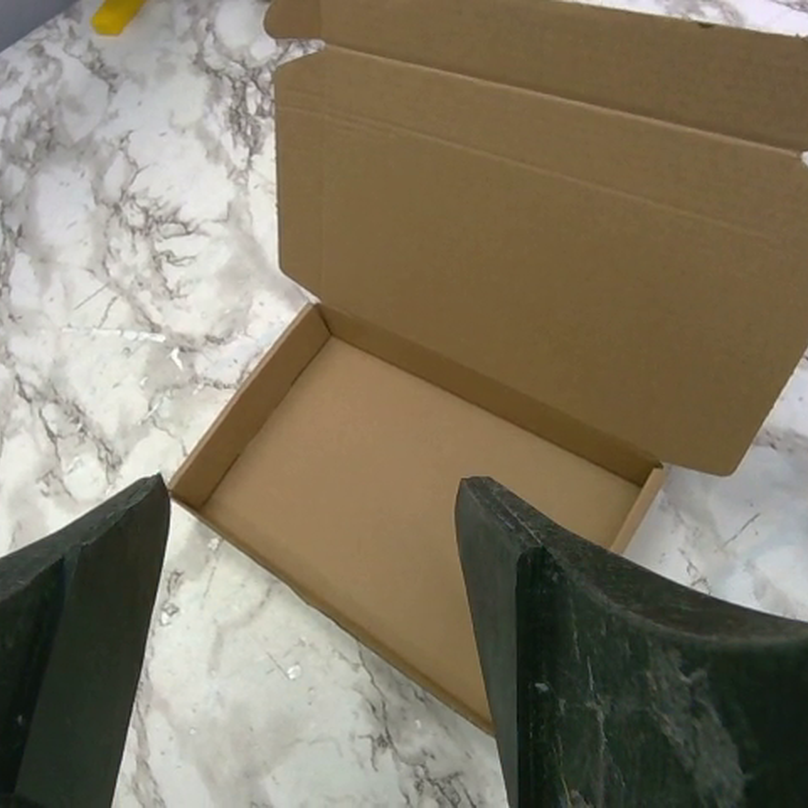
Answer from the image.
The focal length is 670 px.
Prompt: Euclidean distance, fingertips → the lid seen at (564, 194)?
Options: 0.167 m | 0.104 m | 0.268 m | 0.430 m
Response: 0.167 m

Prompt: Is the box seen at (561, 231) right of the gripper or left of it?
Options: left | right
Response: right

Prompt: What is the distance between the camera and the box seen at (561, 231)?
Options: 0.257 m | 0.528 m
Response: 0.257 m

